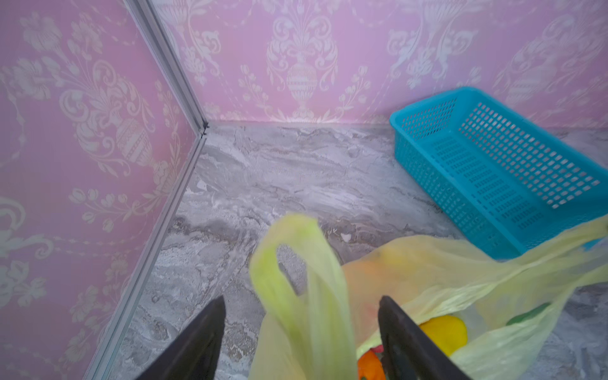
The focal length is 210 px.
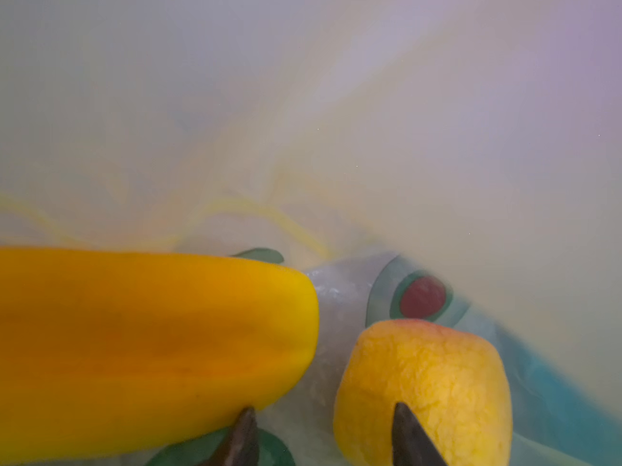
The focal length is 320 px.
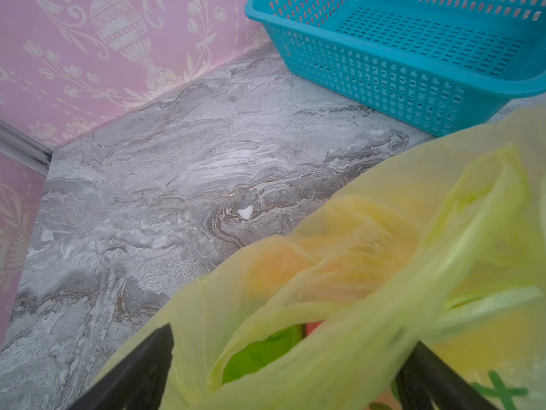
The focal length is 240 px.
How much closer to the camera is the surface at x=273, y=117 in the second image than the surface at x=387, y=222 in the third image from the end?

264 mm

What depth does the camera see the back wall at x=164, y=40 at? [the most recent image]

442 mm

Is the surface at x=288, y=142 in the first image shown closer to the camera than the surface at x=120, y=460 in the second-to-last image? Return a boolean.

false

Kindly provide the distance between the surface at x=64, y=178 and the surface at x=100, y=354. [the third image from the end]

285 mm

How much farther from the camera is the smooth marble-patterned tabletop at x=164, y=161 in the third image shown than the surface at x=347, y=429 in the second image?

294 mm

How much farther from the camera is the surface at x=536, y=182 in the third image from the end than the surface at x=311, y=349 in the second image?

332 mm

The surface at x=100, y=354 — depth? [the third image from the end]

367 mm

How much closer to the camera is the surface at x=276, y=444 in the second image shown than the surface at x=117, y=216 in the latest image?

256 mm

